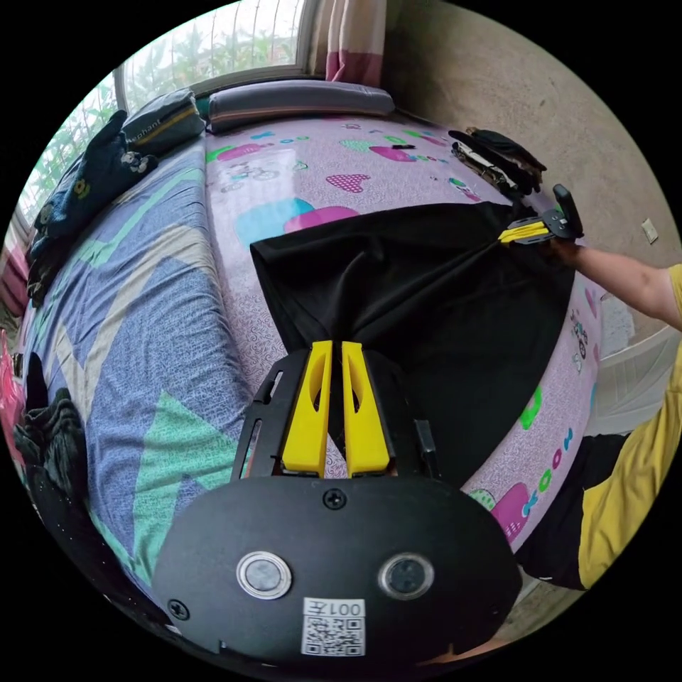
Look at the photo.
In this photo, of the spot at pixel (487, 477) and the spot at pixel (400, 486), the one closer to the camera is the spot at pixel (400, 486).
distance from the spot at pixel (275, 281) to the spot at pixel (487, 477) is roughly sixteen inches
The vector from the spot at pixel (327, 190) to the spot at pixel (458, 378) has a length of sixteen inches.
Comparing the spot at pixel (458, 378) with the spot at pixel (327, 190), the nearer to the camera is the spot at pixel (458, 378).
